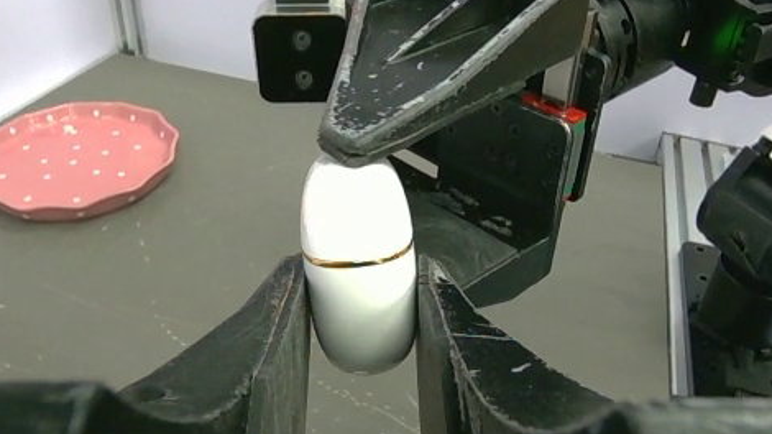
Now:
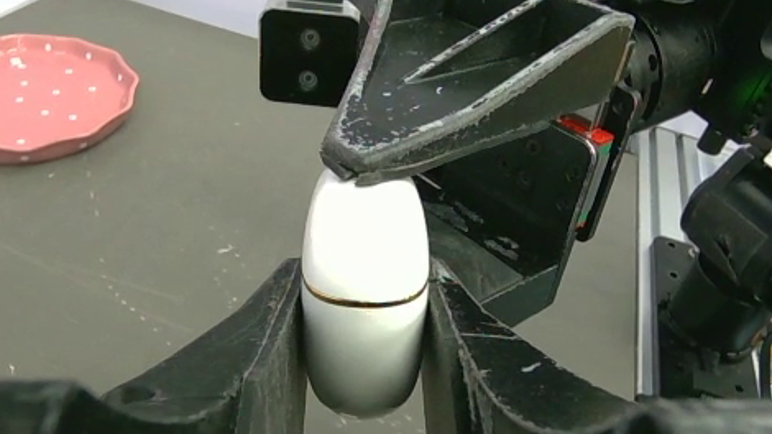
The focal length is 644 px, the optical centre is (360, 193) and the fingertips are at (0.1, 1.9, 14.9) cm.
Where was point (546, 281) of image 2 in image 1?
[540, 252]
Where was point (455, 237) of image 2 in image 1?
[453, 221]
